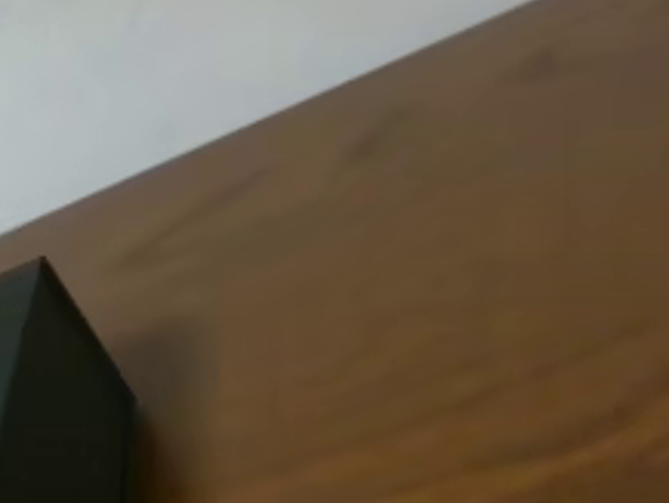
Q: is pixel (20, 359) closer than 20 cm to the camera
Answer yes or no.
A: No
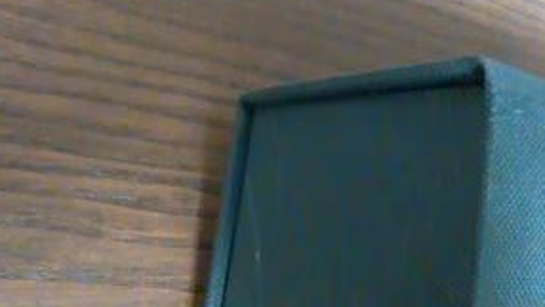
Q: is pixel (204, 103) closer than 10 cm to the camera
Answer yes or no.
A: No
